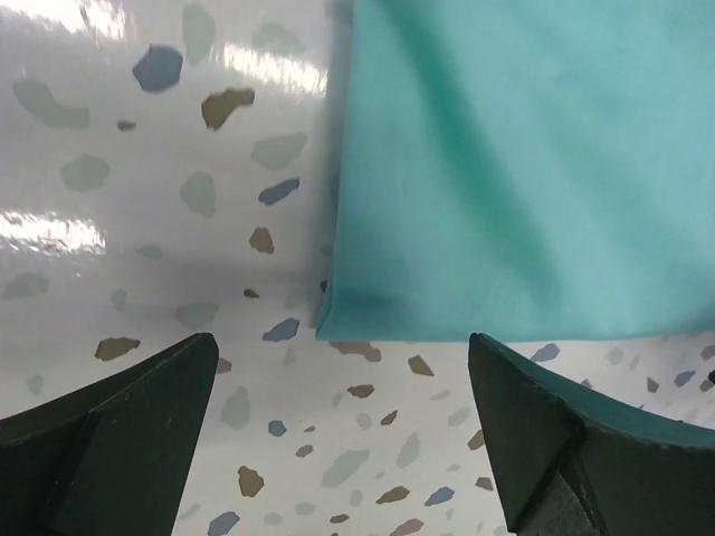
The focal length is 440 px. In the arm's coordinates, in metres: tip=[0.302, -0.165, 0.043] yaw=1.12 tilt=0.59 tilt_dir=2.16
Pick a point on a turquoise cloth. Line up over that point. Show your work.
Turquoise cloth: at (527, 187)
Going straight down, the gripper lands at: (315, 301)
Error right in the picture ≈ 0.099 m
Error up in the picture ≈ 0.043 m
Picture right, in the arm's axes = (cos(yaw), sin(yaw)) = (cos(1.12), sin(1.12)) = (0.436, 0.900)
Picture up, in the arm's axes = (-sin(yaw), cos(yaw)) = (-0.900, 0.436)
Move = error right × picture right + error up × picture up = 0.099 × (0.436, 0.900) + 0.043 × (-0.900, 0.436) = (0.004, 0.108) m
New position = tip + move = (0.302, -0.165) + (0.004, 0.108) = (0.306, -0.057) m
Length of the move = √(0.004² + 0.108²) = 0.108 m
Lined up already (within 0.02 m)? 0.108 ≥ 0.02, so no
